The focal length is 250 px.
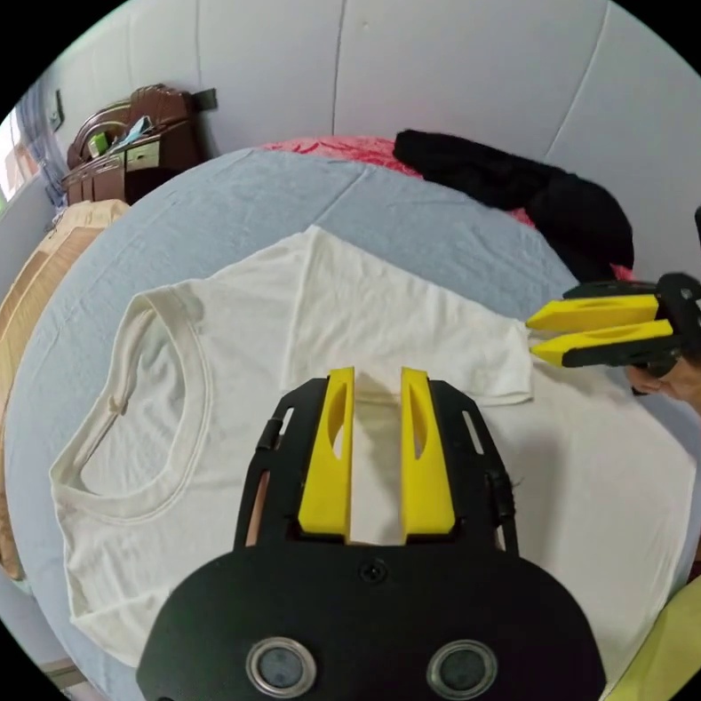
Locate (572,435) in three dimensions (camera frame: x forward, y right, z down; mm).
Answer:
(188, 238, 86)

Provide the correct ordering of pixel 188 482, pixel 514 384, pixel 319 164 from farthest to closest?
pixel 319 164, pixel 514 384, pixel 188 482

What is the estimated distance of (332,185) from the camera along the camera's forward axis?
1.233ft

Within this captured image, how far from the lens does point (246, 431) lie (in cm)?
18.6

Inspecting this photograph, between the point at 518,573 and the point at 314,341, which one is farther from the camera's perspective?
the point at 314,341

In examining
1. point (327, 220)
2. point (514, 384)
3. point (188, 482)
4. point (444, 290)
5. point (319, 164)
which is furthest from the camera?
point (319, 164)

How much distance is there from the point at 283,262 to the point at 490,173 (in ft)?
1.419

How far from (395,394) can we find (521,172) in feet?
1.798

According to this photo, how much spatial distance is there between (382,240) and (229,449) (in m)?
0.288

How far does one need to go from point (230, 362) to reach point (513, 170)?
1.974ft

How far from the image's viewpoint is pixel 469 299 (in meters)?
0.264

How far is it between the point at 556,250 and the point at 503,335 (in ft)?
0.972

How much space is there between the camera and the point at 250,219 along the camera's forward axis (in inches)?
12.84

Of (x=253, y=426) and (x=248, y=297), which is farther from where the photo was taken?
(x=248, y=297)

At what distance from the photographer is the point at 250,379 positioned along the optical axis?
205mm

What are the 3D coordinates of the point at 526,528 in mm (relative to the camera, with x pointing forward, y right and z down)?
(147, 154, 155)

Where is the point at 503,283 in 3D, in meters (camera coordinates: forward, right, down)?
(0.284, 0.198, -0.093)

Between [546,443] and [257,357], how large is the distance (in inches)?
11.41

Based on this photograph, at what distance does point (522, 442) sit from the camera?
0.185 m

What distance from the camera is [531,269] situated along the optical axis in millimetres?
308

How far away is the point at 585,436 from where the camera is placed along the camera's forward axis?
188 mm

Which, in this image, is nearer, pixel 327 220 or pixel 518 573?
pixel 518 573

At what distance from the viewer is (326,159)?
0.437m
